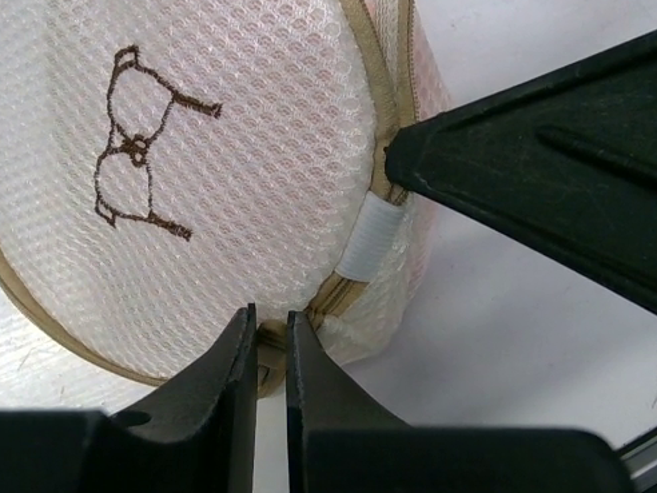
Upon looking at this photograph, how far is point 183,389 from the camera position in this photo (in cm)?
8.7

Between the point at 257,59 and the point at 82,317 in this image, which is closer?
the point at 257,59

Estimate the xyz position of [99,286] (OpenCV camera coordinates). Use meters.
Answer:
(-0.078, 0.014, 0.173)

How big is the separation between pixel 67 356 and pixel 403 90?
0.196m

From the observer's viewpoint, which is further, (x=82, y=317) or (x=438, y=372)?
(x=438, y=372)

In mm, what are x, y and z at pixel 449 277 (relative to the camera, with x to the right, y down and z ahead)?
(63, 16, 279)

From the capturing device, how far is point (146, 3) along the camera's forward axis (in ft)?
0.480

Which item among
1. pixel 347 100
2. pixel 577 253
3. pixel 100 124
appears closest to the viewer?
pixel 577 253

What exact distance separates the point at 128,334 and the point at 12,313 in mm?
102

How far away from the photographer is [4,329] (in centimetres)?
23.4

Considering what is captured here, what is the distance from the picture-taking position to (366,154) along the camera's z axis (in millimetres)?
145

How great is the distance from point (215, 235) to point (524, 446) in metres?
0.134

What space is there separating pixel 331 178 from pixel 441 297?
0.488ft

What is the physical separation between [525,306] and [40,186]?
0.778 feet

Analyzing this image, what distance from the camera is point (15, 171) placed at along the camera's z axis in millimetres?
175

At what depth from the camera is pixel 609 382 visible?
28.5cm

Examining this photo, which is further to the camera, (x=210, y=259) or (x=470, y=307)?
(x=470, y=307)

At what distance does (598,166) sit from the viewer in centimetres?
11.3

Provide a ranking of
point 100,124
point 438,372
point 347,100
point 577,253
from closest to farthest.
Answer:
point 577,253
point 347,100
point 100,124
point 438,372

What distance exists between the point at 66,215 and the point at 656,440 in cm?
30.5

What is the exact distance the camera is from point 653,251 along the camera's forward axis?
0.110m

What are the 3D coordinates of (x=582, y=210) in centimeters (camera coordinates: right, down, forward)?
(5.4, -0.8, 11.5)

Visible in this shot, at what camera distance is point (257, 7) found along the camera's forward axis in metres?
0.140
